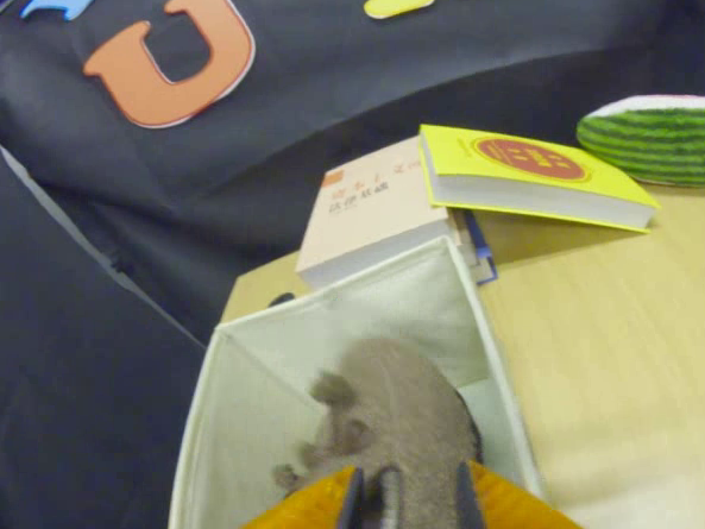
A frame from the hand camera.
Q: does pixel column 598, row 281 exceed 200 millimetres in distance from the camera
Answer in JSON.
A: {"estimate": true}
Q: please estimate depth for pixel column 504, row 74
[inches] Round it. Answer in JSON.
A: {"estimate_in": 20}
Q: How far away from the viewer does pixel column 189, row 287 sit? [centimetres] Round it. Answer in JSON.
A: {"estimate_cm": 85}
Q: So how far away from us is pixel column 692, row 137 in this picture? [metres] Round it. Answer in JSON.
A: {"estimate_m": 0.29}
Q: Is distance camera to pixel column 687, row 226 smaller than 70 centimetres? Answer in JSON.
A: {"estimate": true}
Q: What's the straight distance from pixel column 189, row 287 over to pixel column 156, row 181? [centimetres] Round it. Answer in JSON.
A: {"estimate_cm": 30}
